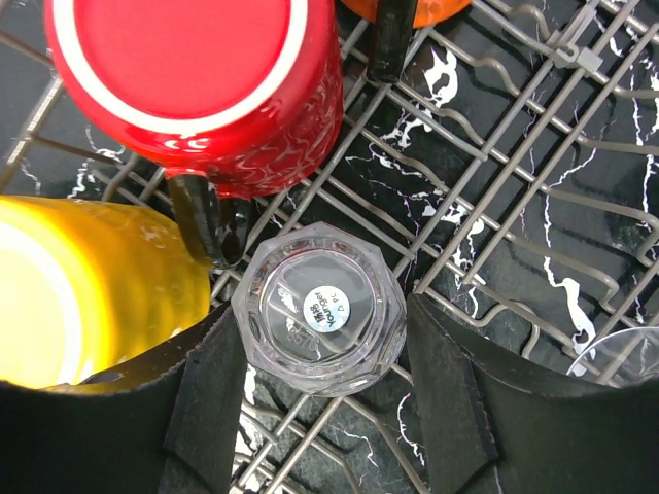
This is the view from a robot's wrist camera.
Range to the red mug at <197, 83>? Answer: 0.108 m
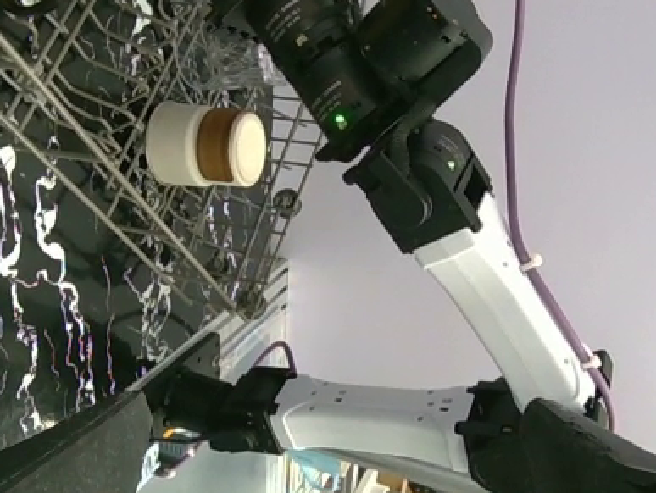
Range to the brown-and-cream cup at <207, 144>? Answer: 0.572 m
